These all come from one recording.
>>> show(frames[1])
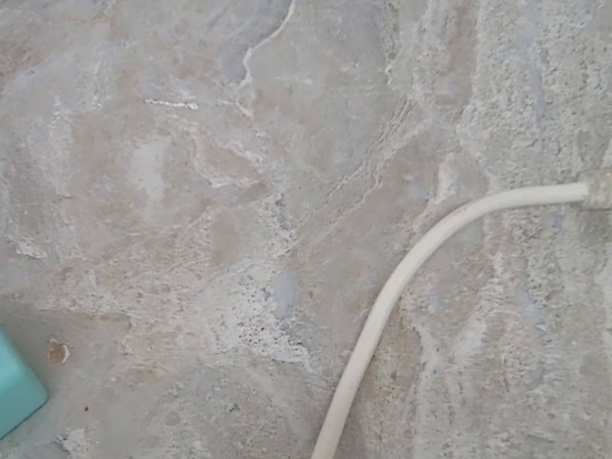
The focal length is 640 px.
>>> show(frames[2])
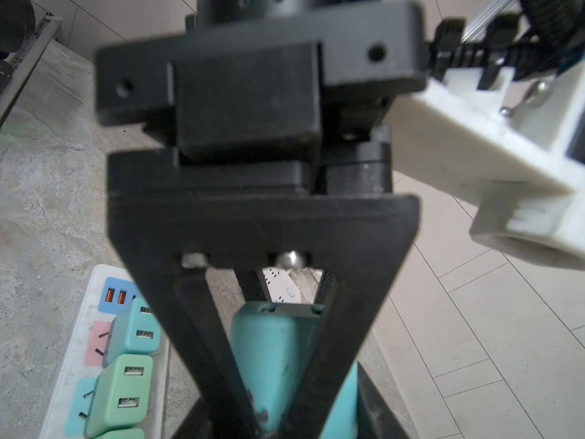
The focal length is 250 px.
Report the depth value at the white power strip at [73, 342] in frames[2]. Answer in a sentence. The range from the camera to the white power strip at [73, 342] in frames[2] is 18.4 cm.
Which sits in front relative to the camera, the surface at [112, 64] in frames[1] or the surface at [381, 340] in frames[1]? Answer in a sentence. The surface at [112, 64] in frames[1] and the surface at [381, 340] in frames[1] differ in depth, and the closer of them is the surface at [381, 340] in frames[1].
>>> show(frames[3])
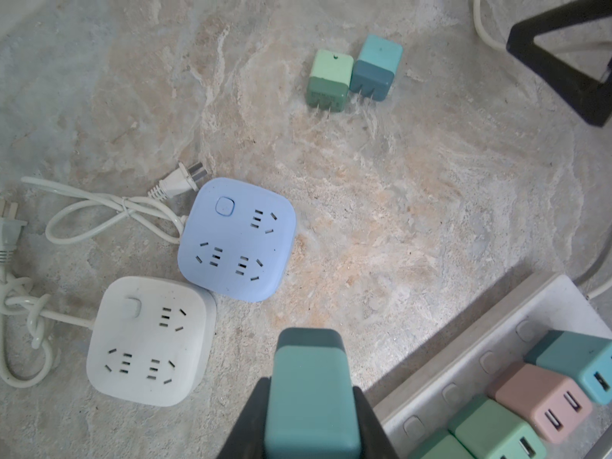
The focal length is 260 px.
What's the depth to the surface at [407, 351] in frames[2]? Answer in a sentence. Looking through the camera, the surface at [407, 351] in frames[2] is about 60.3 cm away.
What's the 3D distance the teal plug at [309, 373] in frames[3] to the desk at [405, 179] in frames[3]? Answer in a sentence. The 3D distance between the teal plug at [309, 373] in frames[3] and the desk at [405, 179] in frames[3] comes to 24.0 cm.
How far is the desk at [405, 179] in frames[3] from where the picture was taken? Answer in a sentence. Seen from the camera, the desk at [405, 179] in frames[3] lies at a depth of 27.6 cm.
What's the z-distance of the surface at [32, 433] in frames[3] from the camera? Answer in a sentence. The distance between the camera and the surface at [32, 433] in frames[3] comes out to 23.2 cm.
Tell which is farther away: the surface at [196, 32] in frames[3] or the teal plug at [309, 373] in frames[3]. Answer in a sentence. In terms of distance to the camera, between the surface at [196, 32] in frames[3] and the teal plug at [309, 373] in frames[3] the larger belongs to the surface at [196, 32] in frames[3].
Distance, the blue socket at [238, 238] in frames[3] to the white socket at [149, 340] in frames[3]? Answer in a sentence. The 3D distance between the blue socket at [238, 238] in frames[3] and the white socket at [149, 340] in frames[3] comes to 11.2 cm.
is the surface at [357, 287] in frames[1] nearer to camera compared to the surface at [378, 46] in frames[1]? Yep
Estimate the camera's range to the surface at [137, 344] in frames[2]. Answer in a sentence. The image puts the surface at [137, 344] in frames[2] at a depth of 17.4 cm.
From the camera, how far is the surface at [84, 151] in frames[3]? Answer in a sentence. Looking through the camera, the surface at [84, 151] in frames[3] is about 28.0 cm away.
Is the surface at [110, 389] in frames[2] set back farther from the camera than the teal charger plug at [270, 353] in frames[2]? Yep
